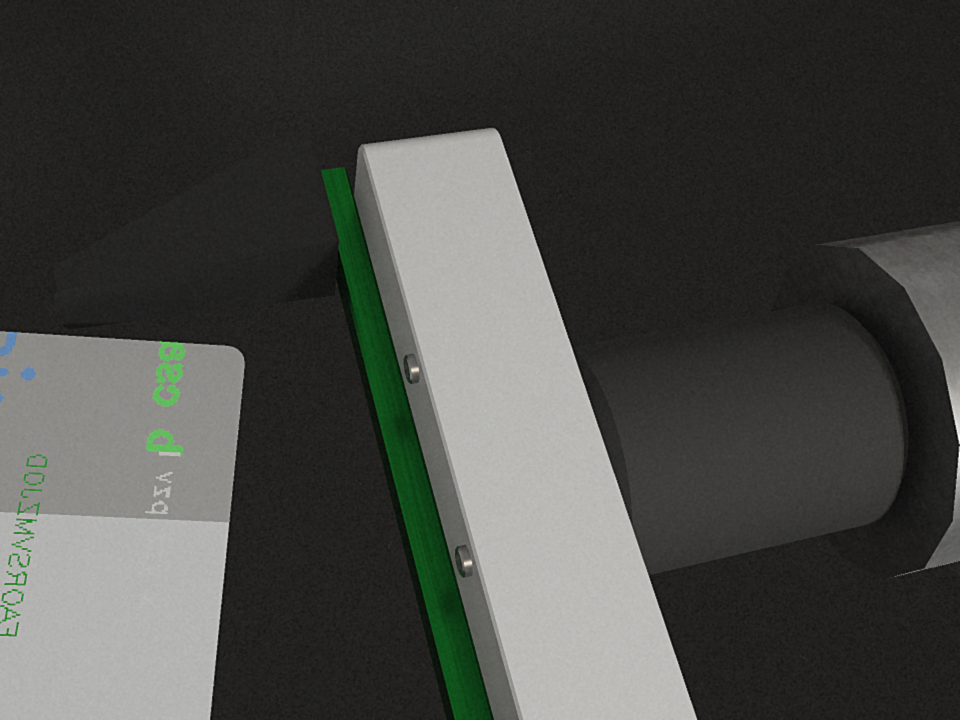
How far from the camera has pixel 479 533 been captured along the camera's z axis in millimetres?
184

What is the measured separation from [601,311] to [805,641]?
410 millimetres

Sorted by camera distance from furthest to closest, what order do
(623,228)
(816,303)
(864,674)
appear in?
(623,228) → (864,674) → (816,303)

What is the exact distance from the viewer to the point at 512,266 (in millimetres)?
207

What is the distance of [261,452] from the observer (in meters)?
1.252

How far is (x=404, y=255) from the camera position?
0.205 metres

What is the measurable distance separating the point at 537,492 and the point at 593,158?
4.225 ft

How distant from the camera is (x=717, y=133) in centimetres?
146.1

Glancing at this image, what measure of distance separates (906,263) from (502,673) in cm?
10.1

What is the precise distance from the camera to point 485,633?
184 millimetres

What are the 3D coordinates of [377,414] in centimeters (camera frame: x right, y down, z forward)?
(-1.8, 0.9, 21.0)

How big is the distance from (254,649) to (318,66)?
0.741 meters

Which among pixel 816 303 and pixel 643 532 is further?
pixel 816 303

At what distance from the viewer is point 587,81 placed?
150.4 cm

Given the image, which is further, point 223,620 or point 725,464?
point 223,620

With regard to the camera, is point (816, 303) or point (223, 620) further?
point (223, 620)

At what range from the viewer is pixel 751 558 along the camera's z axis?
119.2 centimetres

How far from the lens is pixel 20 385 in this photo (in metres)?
0.207

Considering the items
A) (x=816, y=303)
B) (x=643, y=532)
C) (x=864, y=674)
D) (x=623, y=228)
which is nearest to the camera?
(x=643, y=532)

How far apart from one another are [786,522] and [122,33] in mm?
1501

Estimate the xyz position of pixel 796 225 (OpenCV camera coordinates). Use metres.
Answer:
(0.364, -0.155, 1.393)

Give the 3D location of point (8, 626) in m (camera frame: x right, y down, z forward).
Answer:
(-0.073, 0.041, 0.188)

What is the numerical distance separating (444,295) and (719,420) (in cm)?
5.0
